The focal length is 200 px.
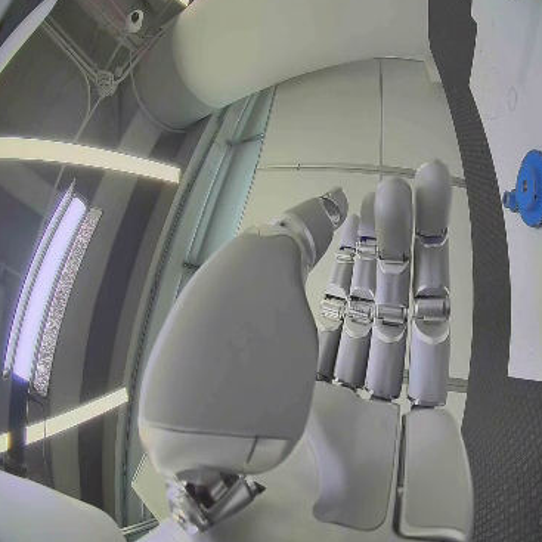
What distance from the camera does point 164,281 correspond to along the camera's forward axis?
1.793m

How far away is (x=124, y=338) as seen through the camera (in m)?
1.675

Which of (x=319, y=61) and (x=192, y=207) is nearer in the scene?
(x=319, y=61)

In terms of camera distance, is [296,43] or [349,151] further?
[349,151]

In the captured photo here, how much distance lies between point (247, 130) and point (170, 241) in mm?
1140

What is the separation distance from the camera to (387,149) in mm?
983

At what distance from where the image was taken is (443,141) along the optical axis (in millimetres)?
816

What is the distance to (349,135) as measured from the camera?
43.83 inches

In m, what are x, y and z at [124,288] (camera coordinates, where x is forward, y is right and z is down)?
(1.709, -1.442, 0.144)

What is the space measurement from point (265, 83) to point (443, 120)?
46.23 inches

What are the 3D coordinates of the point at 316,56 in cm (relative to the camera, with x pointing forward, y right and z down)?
(85.5, 22.8, -95.7)

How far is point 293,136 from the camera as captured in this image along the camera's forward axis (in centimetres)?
132.0

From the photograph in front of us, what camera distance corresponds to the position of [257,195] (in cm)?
137.2

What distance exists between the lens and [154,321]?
5.916 ft

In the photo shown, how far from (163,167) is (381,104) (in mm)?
1569

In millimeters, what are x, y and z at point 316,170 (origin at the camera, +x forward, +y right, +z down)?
(1188, 283, -510)

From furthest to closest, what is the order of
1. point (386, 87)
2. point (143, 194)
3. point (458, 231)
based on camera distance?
point (143, 194) → point (386, 87) → point (458, 231)

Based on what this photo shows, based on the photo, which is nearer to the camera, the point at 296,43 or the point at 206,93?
the point at 296,43

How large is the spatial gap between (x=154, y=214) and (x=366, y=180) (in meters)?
1.807

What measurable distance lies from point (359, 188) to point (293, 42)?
0.778 metres

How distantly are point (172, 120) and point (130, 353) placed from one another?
1787 millimetres

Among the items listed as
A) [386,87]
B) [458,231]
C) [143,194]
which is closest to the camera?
[458,231]

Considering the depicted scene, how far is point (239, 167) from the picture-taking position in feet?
5.848
